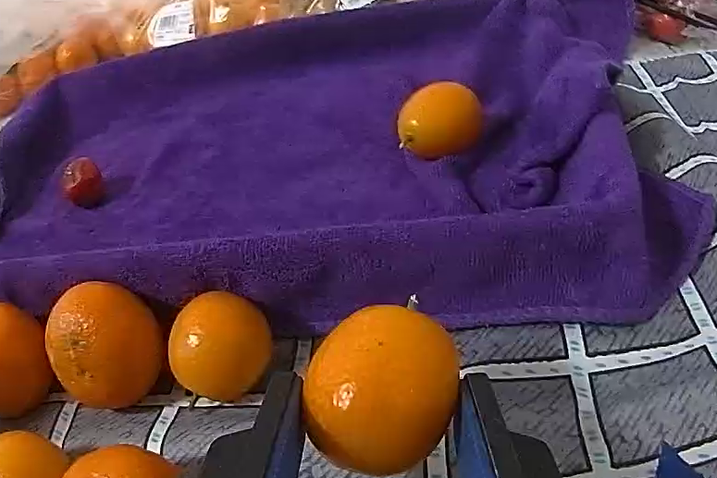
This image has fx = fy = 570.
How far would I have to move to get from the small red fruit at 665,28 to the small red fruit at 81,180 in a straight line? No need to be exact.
Approx. 343 mm
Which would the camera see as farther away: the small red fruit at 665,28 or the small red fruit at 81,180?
The small red fruit at 665,28
